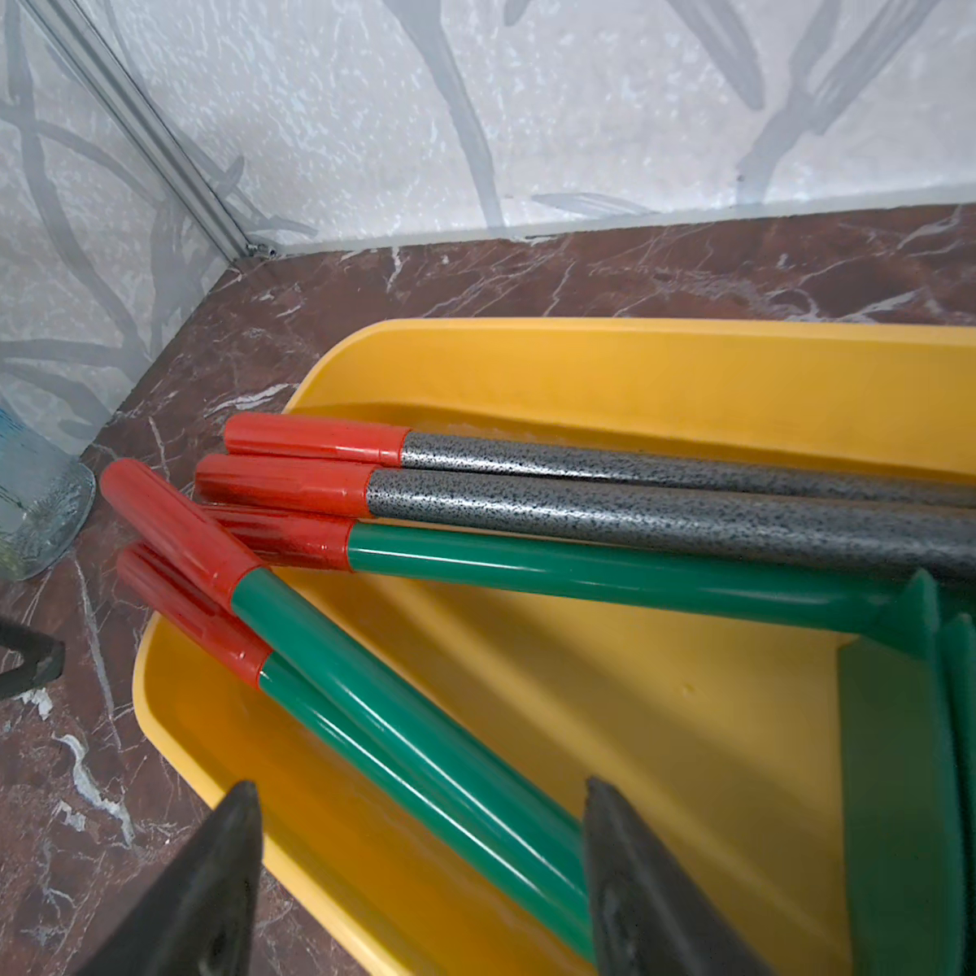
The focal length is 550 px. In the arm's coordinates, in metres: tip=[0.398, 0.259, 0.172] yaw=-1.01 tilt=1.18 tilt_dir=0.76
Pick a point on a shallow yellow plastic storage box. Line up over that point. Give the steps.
Shallow yellow plastic storage box: pixel (669, 347)
Spot straight below the gripper: (563, 869)
Gap right in the picture ≈ 0.078 m
Gap up in the picture ≈ 0.182 m
Picture right, in the arm's axes = (cos(yaw), sin(yaw)) = (cos(-1.01), sin(-1.01)) = (0.532, -0.847)
Picture up, in the arm's axes = (-sin(yaw), cos(yaw)) = (0.847, 0.532)
Move = gap right · picture right + gap up · picture up = 0.078 · (0.532, -0.847) + 0.182 · (0.847, 0.532) = (0.196, 0.031) m
Target = tip + move = (0.398, 0.259) + (0.196, 0.031) = (0.594, 0.290) m
Distance to move = √(0.196² + 0.031²) = 0.198 m
Lined up already (within 0.02 m)? 0.198 ≥ 0.02, so no
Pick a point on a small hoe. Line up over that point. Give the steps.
Small hoe: pixel (381, 689)
Spot straight below the gripper: (563, 869)
Gap right in the picture ≈ -0.053 m
Gap up in the picture ≈ 0.051 m
Picture right, in the arm's axes = (cos(yaw), sin(yaw)) = (cos(-1.01), sin(-1.01)) = (0.532, -0.847)
Picture up, in the arm's axes = (-sin(yaw), cos(yaw)) = (0.847, 0.532)
Move = gap right · picture right + gap up · picture up = -0.053 · (0.532, -0.847) + 0.051 · (0.847, 0.532) = (0.015, 0.072) m
Target = tip + move = (0.398, 0.259) + (0.015, 0.072) = (0.413, 0.331) m
Distance to move = √(0.015² + 0.072²) = 0.074 m
Lined up already (within 0.02 m)? 0.074 ≥ 0.02, so no
